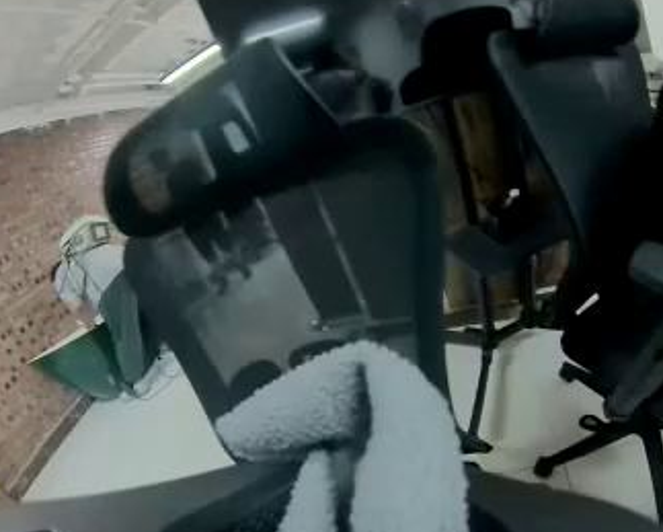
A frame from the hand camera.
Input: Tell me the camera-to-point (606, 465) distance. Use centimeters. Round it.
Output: Around 59 centimetres.
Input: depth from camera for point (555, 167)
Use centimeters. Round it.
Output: That's 42 centimetres.
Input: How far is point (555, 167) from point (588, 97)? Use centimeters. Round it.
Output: ~15 centimetres
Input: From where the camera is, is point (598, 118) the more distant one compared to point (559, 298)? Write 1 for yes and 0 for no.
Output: 0
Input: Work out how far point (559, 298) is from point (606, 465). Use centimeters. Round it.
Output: approx 59 centimetres
